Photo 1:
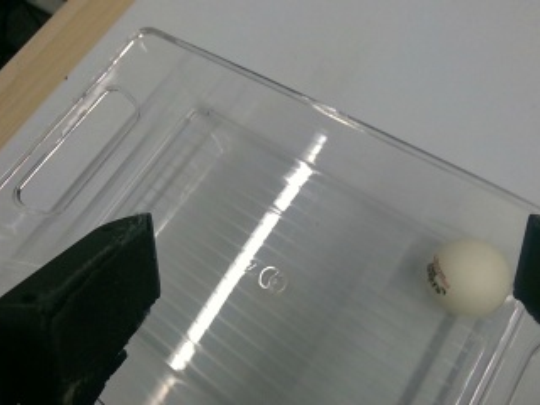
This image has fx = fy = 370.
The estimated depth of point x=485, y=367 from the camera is 190 mm.
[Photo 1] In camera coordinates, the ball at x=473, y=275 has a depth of 167 mm.
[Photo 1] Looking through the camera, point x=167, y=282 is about 248 mm away.
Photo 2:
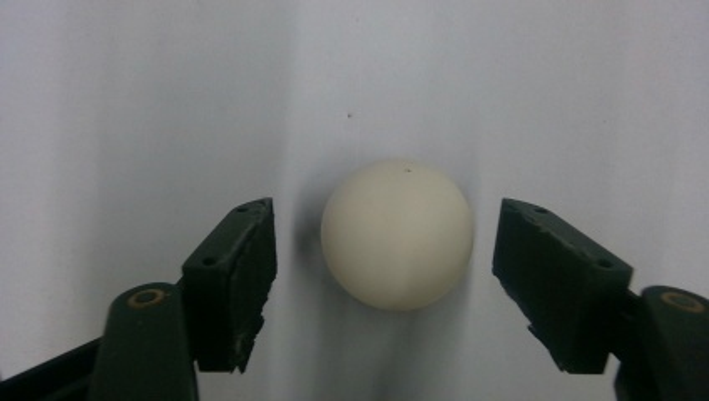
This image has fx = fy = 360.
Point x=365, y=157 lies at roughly 123 mm from the camera.
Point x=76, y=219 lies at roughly 127 mm from the camera.
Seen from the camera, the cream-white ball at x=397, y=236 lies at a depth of 84 mm.
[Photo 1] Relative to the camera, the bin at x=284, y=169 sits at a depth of 255 mm.
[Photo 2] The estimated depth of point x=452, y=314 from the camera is 125 mm.
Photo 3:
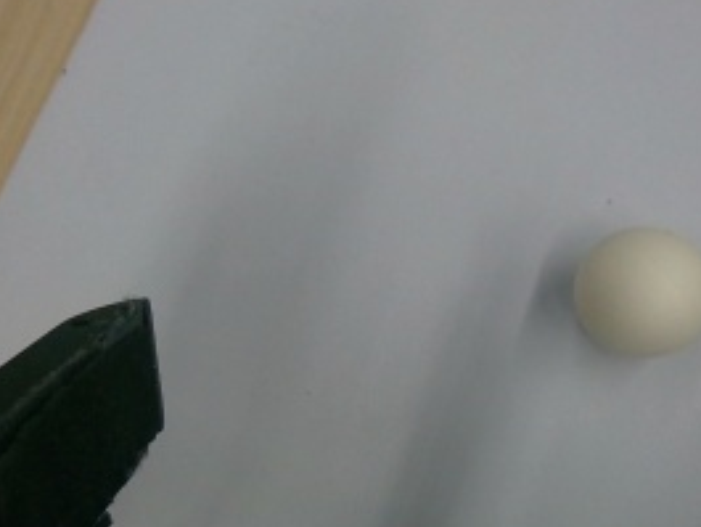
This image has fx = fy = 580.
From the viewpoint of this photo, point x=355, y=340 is 214 mm away.
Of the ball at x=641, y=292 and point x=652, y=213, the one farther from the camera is point x=652, y=213.
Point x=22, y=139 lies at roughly 302 mm from the camera.
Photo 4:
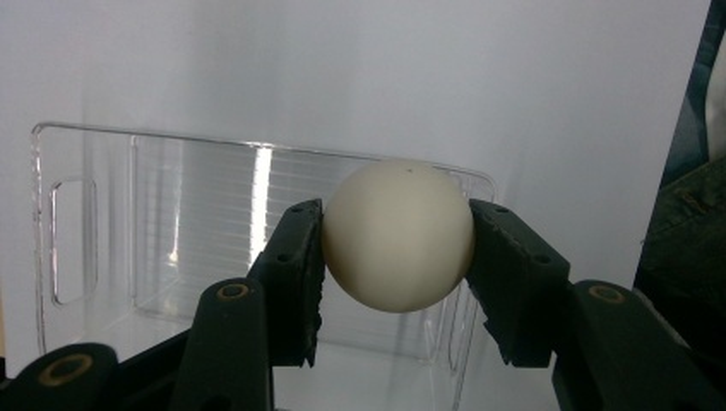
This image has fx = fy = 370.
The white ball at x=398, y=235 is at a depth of 75 mm.
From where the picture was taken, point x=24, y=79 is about 287 mm away.
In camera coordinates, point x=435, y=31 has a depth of 248 mm.
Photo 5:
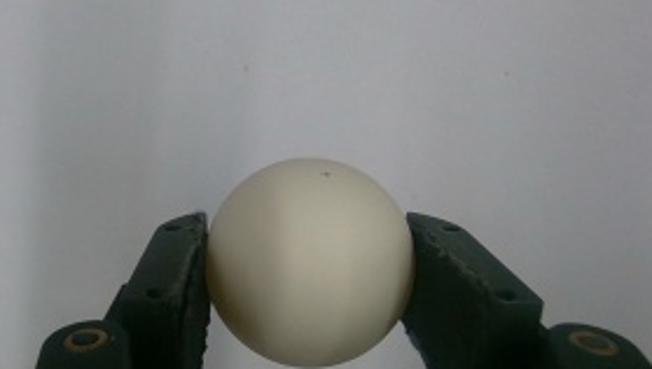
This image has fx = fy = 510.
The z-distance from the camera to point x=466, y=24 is 261 mm.
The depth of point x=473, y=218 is 257 mm.
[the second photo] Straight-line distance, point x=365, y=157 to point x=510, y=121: 50 mm.
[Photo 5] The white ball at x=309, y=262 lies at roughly 76 mm from the camera.
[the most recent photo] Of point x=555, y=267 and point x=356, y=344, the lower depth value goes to point x=356, y=344.
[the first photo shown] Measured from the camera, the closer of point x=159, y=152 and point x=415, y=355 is point x=415, y=355.
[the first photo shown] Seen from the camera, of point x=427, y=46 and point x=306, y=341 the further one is point x=427, y=46.
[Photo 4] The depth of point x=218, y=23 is 262 mm.
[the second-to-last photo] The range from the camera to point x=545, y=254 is 64 mm.
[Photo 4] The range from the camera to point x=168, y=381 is 54 mm.
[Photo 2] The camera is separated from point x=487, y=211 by 123 mm.
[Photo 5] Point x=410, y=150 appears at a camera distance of 258 mm.
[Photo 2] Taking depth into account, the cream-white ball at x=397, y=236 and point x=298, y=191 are 51 mm apart.
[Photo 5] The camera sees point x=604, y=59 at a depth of 260 mm.
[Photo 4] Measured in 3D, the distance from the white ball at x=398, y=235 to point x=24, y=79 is 358 mm.
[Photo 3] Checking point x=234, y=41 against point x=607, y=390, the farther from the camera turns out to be point x=234, y=41.
